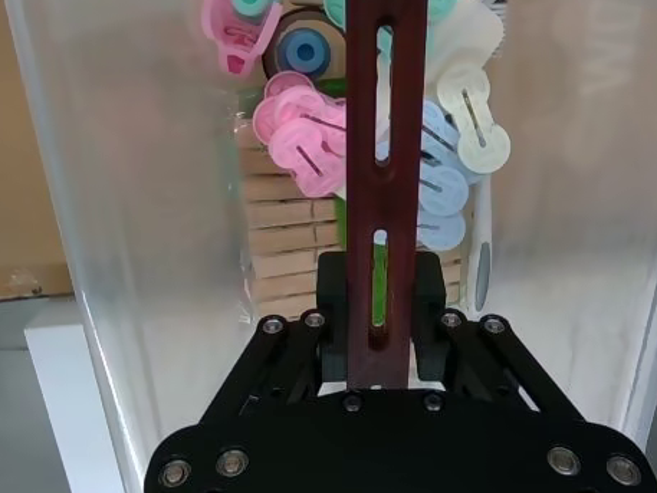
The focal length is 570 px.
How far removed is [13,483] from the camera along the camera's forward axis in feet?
3.728

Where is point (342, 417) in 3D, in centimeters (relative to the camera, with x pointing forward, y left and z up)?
(12.2, -0.3, -3.6)

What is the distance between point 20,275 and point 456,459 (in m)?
0.416

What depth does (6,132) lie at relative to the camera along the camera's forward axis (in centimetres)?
39.1

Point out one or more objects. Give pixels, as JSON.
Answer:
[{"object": "pegs", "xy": [301, 130]}, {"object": "handle", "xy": [378, 81]}]

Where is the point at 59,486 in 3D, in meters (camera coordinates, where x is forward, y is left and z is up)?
(1.148, 0.531, -0.473)

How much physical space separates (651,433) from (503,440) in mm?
1325

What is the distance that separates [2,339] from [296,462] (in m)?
1.075

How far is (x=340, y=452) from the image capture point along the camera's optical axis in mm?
114

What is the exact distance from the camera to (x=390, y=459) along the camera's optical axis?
11.2 cm

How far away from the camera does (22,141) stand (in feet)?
1.294

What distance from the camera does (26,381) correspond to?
1.053m

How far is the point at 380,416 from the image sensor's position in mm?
122

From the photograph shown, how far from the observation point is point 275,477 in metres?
0.110
